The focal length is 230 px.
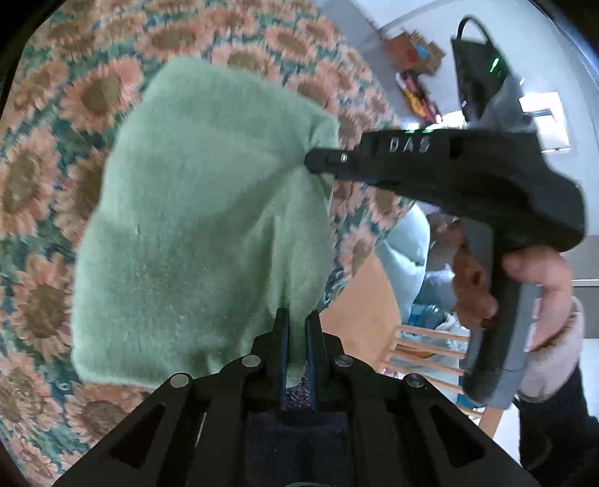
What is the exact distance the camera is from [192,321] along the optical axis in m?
0.115

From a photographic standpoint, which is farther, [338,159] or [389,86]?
[389,86]

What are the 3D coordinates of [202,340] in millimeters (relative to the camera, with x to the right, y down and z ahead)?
(-54, 49, 117)

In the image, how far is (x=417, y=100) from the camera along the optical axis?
5.726 ft

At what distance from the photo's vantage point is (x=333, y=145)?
162 millimetres

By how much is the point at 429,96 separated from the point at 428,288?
7.180 ft

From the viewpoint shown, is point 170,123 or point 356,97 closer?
point 170,123

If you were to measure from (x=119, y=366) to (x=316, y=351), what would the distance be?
106 mm

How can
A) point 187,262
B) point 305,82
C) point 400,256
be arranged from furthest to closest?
point 400,256 > point 305,82 > point 187,262

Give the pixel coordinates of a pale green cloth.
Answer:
(195, 225)

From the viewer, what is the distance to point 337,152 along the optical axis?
11.9 cm

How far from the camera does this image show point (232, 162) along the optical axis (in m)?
0.122

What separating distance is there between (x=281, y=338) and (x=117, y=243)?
0.091m

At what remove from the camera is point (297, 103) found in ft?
0.469

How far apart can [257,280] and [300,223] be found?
0.043 metres

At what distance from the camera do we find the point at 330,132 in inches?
6.32

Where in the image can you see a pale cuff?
(558, 360)

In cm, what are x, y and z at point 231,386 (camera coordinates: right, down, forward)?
(-2.1, 4.1, 6.2)

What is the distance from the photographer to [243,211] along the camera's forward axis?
0.129 m
